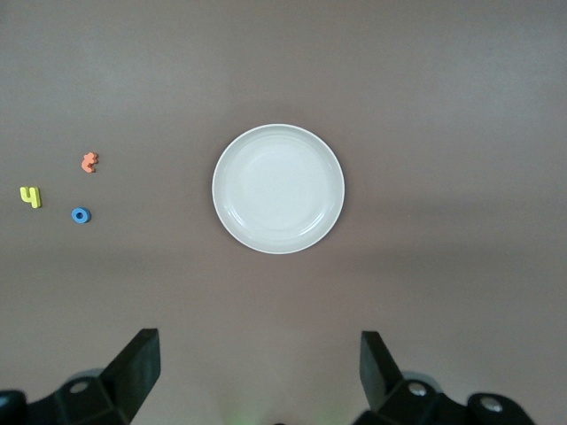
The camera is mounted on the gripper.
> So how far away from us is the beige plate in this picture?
Maybe 53.6 cm.
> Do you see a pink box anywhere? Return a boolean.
False
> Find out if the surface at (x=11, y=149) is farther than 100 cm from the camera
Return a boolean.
False
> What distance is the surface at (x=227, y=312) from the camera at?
Approximately 59.4 cm.
